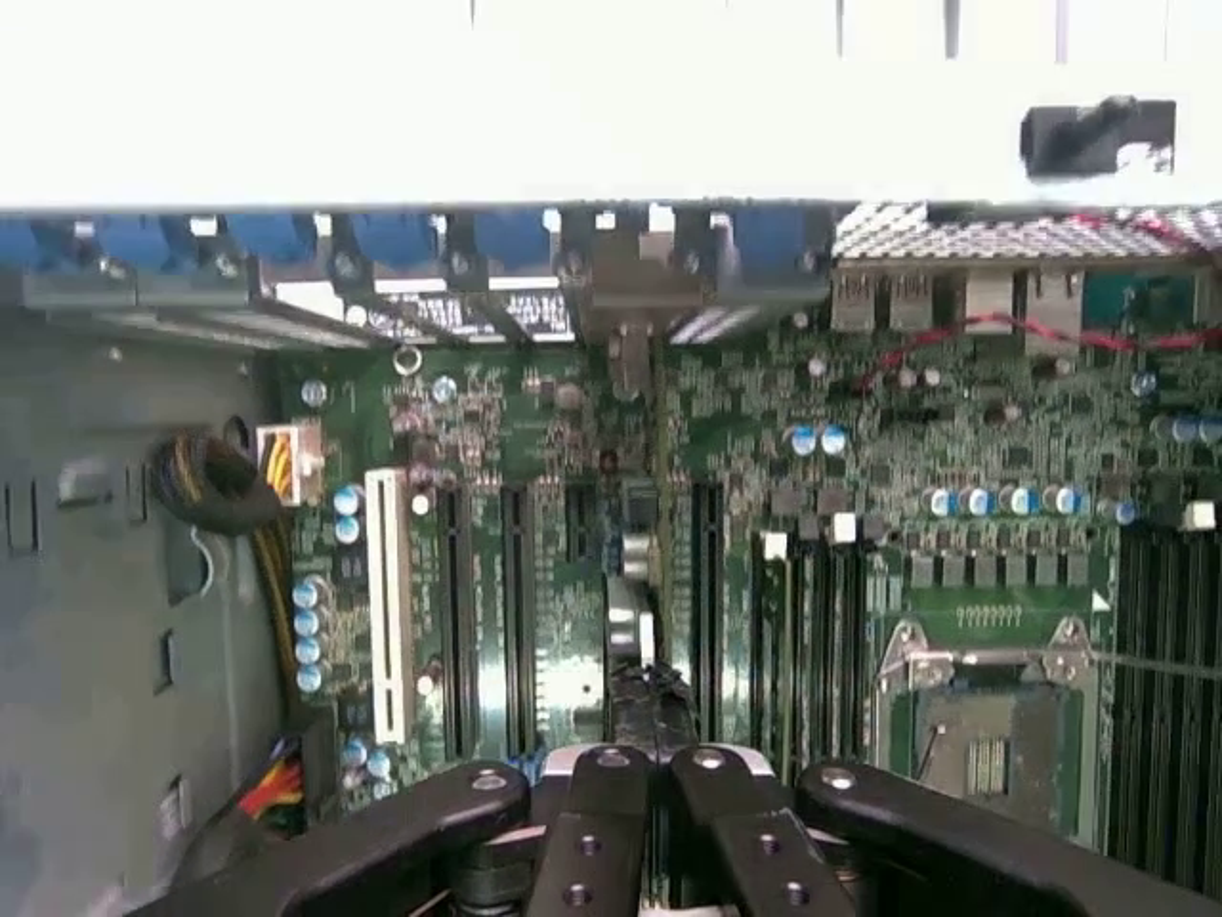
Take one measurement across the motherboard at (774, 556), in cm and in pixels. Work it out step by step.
True span ≈ 27.3 cm
Opposite edges: (294, 556), (1121, 556)
Span in the image = 1121 − 294 = 827 px
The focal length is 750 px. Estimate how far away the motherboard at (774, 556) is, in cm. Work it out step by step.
Depth = focal length × true span ÷ span in the image = 750 × 27.3 ÷ 827 = 24.8 cm
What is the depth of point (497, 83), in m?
0.089
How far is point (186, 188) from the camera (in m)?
0.089
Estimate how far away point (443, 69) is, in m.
0.089
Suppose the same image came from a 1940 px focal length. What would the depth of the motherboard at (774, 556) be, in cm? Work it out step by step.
Depth = focal length × true span ÷ span in the image = 1940 × 27.3 ÷ 827 = 64.0 cm
